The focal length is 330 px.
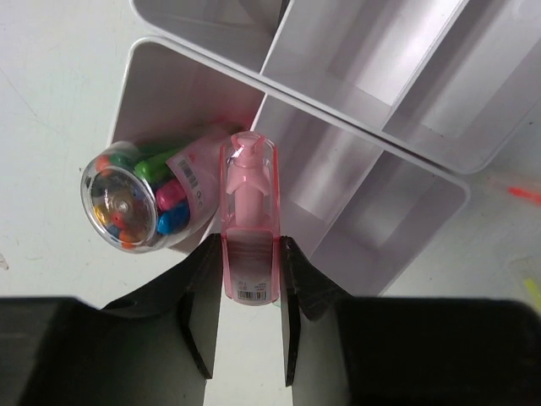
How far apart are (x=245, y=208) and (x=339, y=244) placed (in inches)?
5.33

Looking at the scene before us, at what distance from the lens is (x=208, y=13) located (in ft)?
0.489

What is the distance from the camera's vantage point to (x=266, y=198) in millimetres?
126

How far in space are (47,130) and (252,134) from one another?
1.069 feet

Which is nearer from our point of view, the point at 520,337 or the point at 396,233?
the point at 520,337

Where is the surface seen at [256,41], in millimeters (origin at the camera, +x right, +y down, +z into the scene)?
(-4, -92, 184)

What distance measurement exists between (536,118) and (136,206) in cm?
22.2

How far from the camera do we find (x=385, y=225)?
244 mm

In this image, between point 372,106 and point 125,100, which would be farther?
point 372,106

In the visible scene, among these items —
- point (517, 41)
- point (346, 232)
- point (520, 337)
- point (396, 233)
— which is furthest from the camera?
point (346, 232)

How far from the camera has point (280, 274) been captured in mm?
138

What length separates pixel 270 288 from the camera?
0.148 meters

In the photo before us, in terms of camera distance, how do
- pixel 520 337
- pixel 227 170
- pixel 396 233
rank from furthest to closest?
pixel 396 233 → pixel 227 170 → pixel 520 337

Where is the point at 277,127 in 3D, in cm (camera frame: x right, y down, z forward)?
(0.7, -4.0, 17.0)

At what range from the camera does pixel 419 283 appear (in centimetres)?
25.3

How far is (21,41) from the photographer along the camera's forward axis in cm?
31.9

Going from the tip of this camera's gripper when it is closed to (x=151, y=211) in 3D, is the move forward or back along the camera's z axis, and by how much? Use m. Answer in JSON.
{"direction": "back", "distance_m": 0.026}

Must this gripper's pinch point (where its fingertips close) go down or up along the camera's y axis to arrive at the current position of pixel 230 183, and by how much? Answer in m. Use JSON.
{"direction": "up", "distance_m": 0.026}

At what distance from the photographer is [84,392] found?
0.137ft

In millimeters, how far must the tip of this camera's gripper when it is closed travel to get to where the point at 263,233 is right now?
17

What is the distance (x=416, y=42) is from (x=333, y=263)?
5.67 inches

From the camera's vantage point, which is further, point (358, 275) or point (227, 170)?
point (358, 275)

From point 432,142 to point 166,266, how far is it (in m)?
0.282

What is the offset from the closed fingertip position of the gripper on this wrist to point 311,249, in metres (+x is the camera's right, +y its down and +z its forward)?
(0.036, 0.012, 0.069)

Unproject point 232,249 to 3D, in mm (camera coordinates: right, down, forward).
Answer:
(-14, 18, 140)

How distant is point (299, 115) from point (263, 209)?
0.360ft

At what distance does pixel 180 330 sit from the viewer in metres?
0.073
